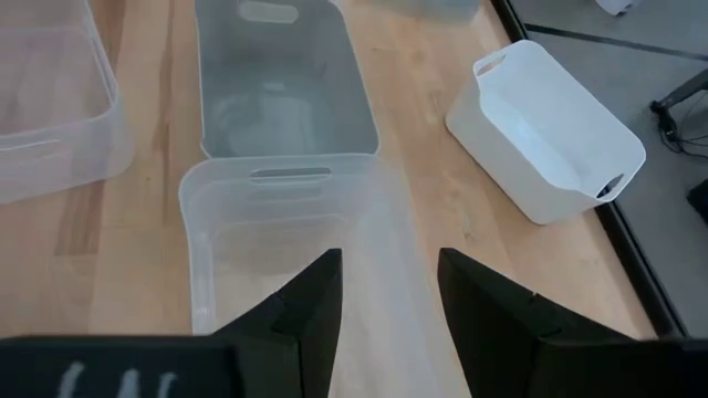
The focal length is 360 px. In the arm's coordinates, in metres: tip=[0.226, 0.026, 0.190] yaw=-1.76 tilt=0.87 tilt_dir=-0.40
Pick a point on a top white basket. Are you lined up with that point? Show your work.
Top white basket: at (68, 145)
Where the gripper would land if it went straight down: (307, 338)
Gap right in the picture ≈ -0.178 m
Gap up in the picture ≈ 0.109 m
Picture right, in the arm's axes = (cos(yaw), sin(yaw)) = (cos(-1.76), sin(-1.76)) = (-0.188, -0.982)
Picture up, in the arm's axes = (-sin(yaw), cos(yaw)) = (0.982, -0.188)
Move = gap right * picture right + gap up * picture up = -0.178 * (-0.188, -0.982) + 0.109 * (0.982, -0.188) = (0.141, 0.154) m
Goal = tip + move = (0.226, 0.026) + (0.141, 0.154) = (0.367, 0.180) m
Distance to move = sqrt(0.141^2 + 0.154^2) = 0.209 m
Lined up (within 0.02 m)? 0.209 >= 0.02, so no
